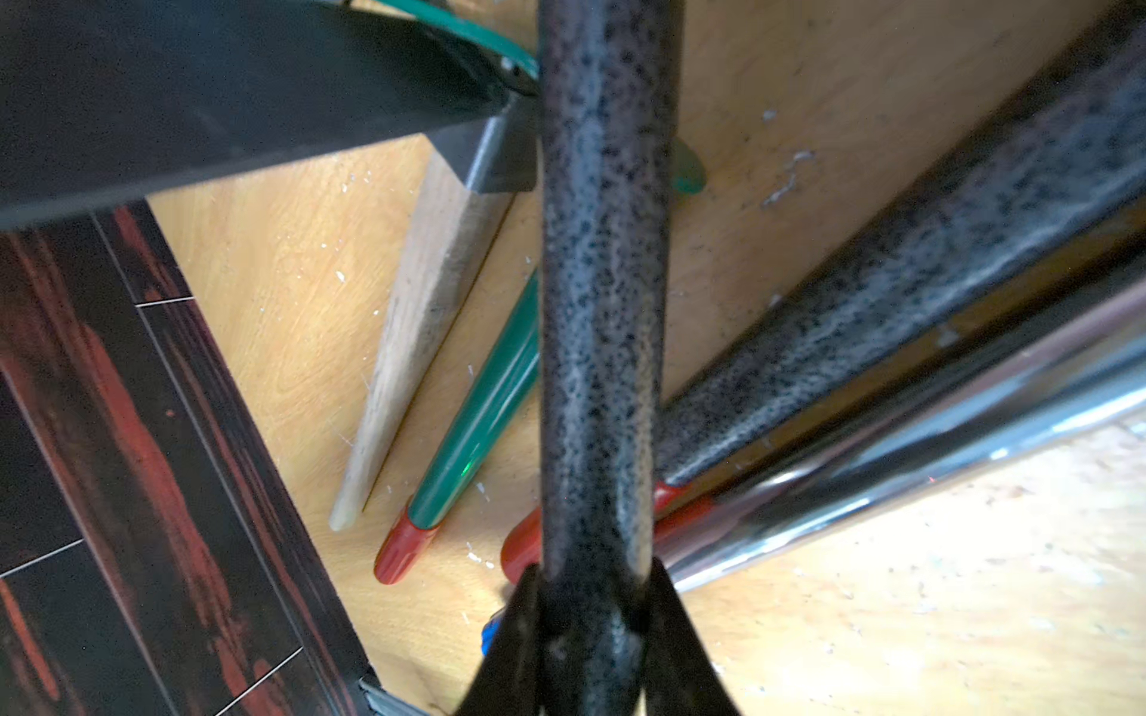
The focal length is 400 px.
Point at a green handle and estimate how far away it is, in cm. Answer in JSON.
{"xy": [507, 376], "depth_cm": 15.4}
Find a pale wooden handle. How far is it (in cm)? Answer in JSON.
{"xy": [455, 219], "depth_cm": 13.8}
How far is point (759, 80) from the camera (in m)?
0.10
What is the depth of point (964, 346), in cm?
7.6
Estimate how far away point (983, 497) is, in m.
0.09
